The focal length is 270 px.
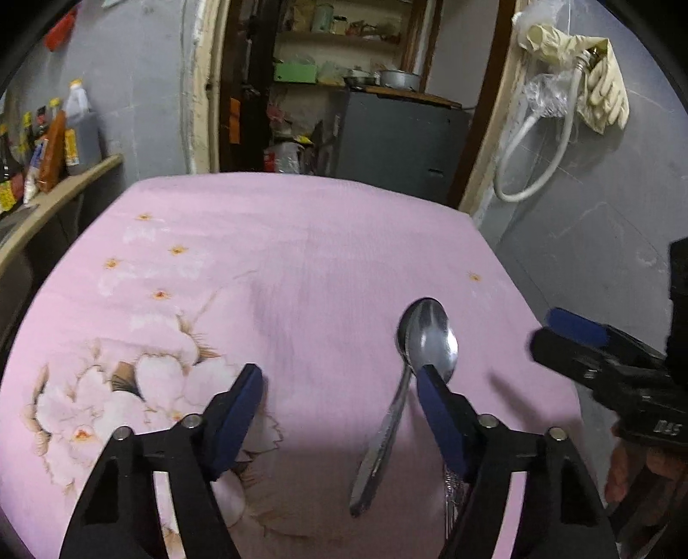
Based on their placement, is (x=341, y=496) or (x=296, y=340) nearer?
(x=341, y=496)

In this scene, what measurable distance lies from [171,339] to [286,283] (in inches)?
3.45

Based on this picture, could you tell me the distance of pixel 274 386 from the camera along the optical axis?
13.1cm

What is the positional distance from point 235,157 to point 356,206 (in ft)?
4.054

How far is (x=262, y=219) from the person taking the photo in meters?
0.229

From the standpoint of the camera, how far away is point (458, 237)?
0.276 metres

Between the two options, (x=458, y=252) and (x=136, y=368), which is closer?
(x=136, y=368)

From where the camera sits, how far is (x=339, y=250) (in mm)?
217

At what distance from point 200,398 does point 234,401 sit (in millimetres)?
48

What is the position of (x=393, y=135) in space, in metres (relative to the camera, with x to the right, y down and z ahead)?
(0.186, -0.575, 0.783)

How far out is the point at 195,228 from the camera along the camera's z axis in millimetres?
206

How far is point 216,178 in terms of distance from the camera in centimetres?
26.7

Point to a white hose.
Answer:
[557, 170]

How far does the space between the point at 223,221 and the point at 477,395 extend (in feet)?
0.806

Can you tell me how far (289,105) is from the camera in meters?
1.392

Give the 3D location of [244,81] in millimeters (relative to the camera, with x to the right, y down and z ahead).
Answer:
(-459, -1047, 879)

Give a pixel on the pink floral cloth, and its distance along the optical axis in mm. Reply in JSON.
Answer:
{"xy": [301, 258], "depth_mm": 203}

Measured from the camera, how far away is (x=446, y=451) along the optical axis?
0.075m

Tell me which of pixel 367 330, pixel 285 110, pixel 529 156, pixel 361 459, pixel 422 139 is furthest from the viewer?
pixel 285 110
